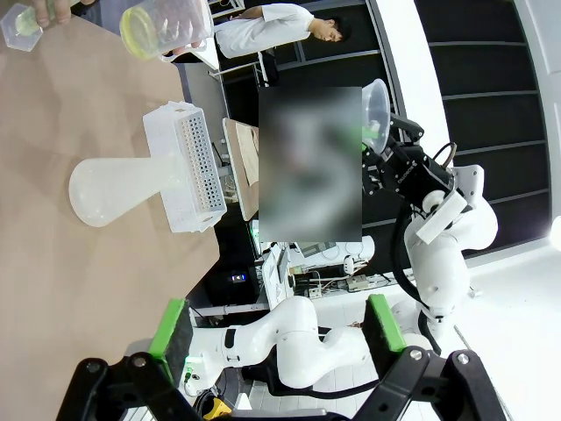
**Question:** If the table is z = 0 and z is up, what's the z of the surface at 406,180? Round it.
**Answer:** Roughly 18 in.

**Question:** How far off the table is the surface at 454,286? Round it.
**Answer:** Roughly 21 in.

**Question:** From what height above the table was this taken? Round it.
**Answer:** Roughly 13 in.

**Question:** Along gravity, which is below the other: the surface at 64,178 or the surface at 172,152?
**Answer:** The surface at 64,178.

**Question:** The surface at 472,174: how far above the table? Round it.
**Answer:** Roughly 22 in.

